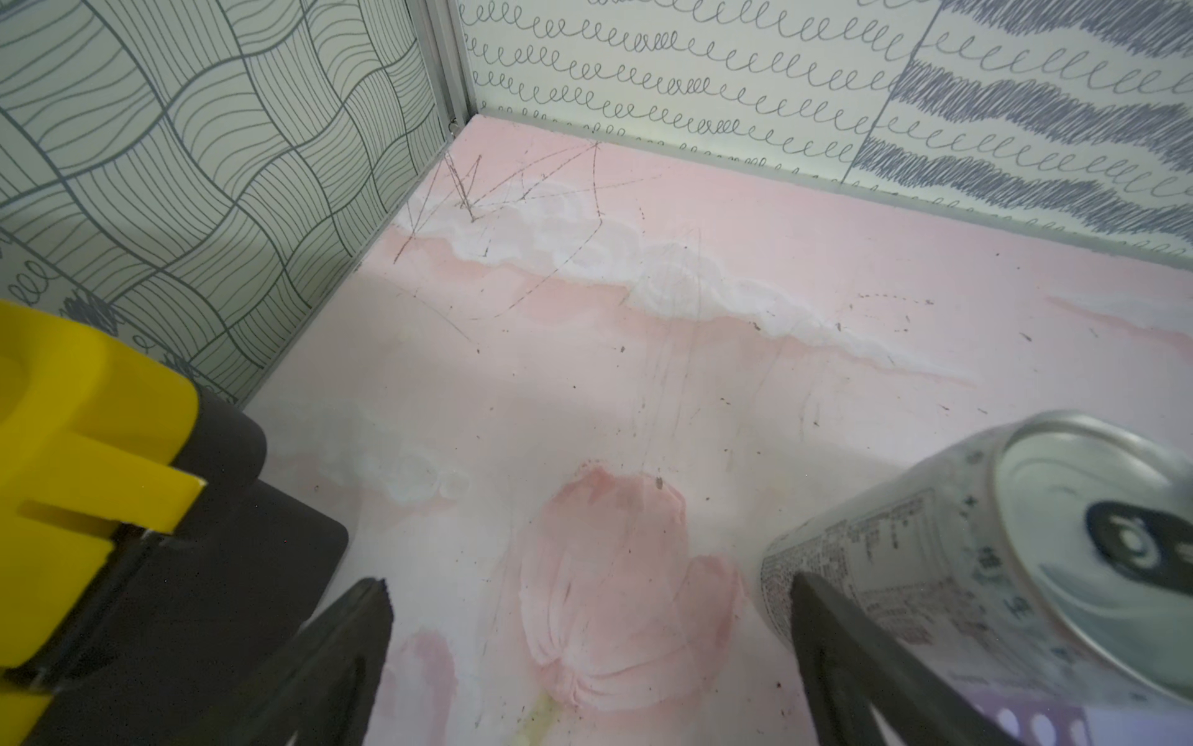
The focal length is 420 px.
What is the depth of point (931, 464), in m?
0.110
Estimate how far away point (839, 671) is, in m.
0.081
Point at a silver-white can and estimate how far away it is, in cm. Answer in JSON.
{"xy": [1016, 557], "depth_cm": 8.5}
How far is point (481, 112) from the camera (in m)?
0.456
